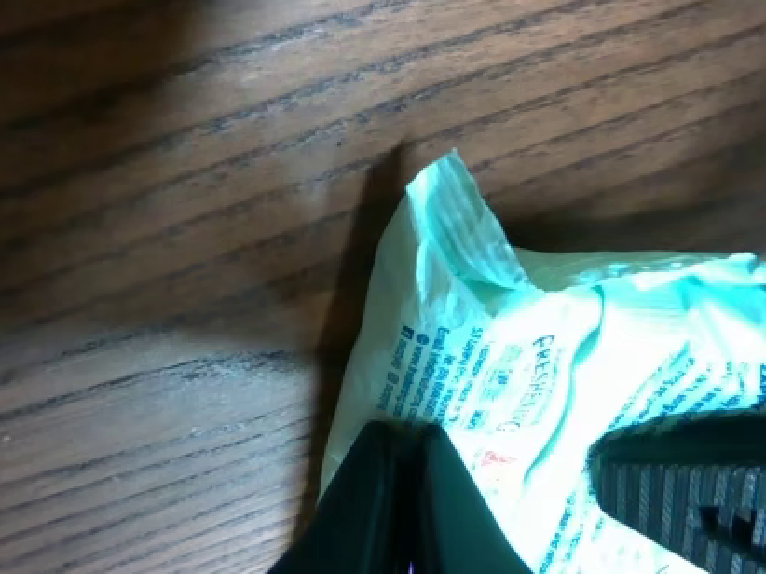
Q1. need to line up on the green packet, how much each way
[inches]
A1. 0.8 inches right and 0.7 inches up.

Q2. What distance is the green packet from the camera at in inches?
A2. ~3.6 inches.

